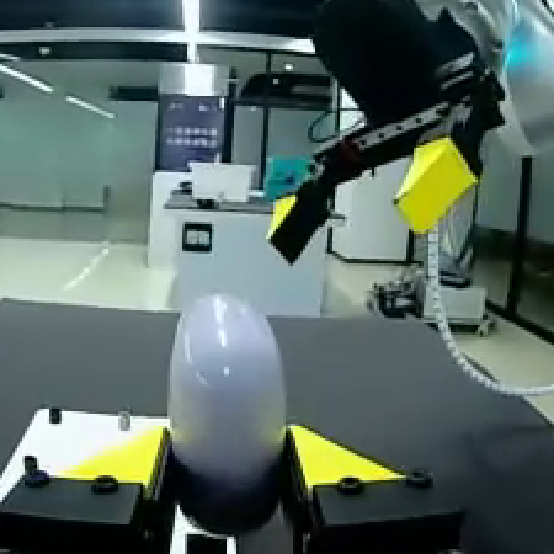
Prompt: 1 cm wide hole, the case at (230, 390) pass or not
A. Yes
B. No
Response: B

